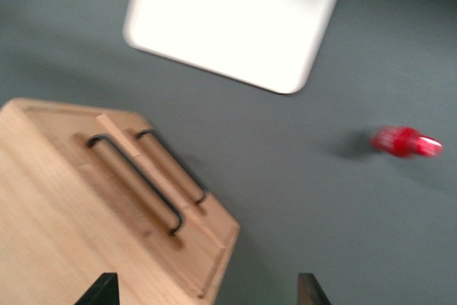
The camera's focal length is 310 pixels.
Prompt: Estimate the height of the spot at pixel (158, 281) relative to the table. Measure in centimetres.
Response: 34.2 centimeters

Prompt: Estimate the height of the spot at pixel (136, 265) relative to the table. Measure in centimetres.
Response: 34.1 centimeters

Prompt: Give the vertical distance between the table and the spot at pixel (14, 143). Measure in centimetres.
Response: 33.8 centimeters

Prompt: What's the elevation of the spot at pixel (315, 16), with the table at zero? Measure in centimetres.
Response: 0.0 centimeters

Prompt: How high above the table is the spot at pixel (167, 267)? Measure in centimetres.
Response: 33.2 centimeters

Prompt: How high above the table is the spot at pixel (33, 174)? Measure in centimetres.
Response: 33.9 centimeters

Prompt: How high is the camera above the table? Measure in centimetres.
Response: 64.2 centimeters

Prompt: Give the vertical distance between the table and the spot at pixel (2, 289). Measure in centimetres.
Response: 34.1 centimeters

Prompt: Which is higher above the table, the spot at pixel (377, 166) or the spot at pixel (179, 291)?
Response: The spot at pixel (179, 291)

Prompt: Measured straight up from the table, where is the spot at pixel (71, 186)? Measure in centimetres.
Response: 33.9 centimeters

